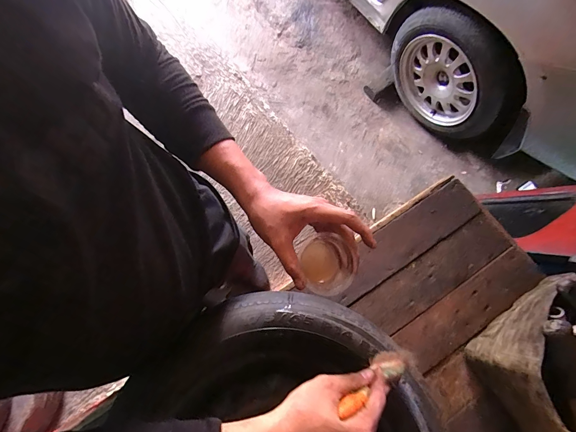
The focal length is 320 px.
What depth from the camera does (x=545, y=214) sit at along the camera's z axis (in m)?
0.905

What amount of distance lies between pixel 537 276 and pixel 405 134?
3.383ft

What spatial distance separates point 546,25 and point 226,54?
1.247 meters

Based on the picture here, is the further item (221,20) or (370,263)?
(221,20)

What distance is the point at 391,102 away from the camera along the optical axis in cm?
158.2

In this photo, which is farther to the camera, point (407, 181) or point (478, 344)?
point (407, 181)

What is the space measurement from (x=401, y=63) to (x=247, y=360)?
1.422 meters

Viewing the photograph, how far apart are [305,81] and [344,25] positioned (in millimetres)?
456

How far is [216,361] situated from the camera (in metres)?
0.513

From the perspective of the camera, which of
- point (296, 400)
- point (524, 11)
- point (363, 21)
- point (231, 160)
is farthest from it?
point (363, 21)

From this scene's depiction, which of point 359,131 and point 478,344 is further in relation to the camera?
point 359,131

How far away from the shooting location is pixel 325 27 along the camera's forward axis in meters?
1.798

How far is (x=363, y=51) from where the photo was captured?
69.13 inches

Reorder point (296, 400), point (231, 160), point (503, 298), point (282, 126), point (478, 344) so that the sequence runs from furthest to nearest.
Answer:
point (282, 126)
point (503, 298)
point (478, 344)
point (231, 160)
point (296, 400)

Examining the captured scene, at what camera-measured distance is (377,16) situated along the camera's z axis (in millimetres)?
1439

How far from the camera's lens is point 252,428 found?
318mm

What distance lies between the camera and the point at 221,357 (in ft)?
1.693

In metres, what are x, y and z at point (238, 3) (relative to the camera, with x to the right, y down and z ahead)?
(-0.267, -1.141, 1.723)

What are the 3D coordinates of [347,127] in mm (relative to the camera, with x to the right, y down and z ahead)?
(297, -446, 1616)

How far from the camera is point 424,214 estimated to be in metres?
0.720

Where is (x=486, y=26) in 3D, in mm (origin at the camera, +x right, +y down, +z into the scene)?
(651, -621, 1055)

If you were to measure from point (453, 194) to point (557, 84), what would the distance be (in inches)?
27.05

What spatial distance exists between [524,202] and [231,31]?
5.150 feet
